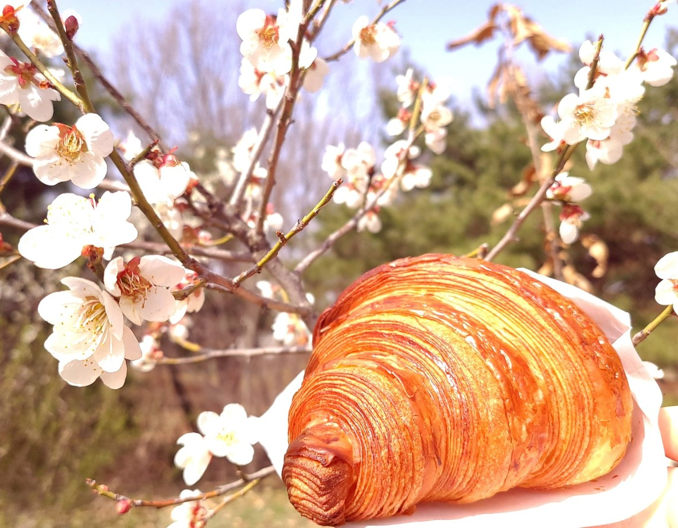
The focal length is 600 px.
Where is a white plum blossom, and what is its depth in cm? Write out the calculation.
Position in the image: (79, 229)
Edge pixels: (19, 252), (131, 209)
Size in the image = √((131 - 19)² + (252 - 209)²) = 120 px
Real size ≈ 3.2 cm
Depth = focal length · real size / size in the image = 600 · 3.2 / 120 = 16.0 cm
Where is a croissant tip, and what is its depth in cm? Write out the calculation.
Position in the image: (319, 475)
Edge pixels: (316, 427), (322, 525)
Size in the image = √((322 - 316)² + (525 - 427)²) = 98 px
Real size ≈ 3.0 cm
Depth = focal length · real size / size in the image = 600 · 3.0 / 98 = 18.4 cm
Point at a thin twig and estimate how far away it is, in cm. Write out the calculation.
Position in the image: (176, 499)
Edge pixels: (95, 493), (274, 471)
Size in the image = √((274 - 95)² + (493 - 471)²) = 180 px
Real size ≈ 7.4 cm
Depth = focal length · real size / size in the image = 600 · 7.4 / 180 = 24.7 cm
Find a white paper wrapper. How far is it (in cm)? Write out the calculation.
Position in the image: (540, 503)
Edge pixels: (277, 470), (659, 438)
Size in the image = √((659 - 277)² + (470 - 438)²) = 383 px
Real size ≈ 13.1 cm
Depth = focal length · real size / size in the image = 600 · 13.1 / 383 = 20.5 cm
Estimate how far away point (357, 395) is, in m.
0.188
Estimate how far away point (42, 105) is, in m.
0.183
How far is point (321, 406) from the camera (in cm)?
19.8
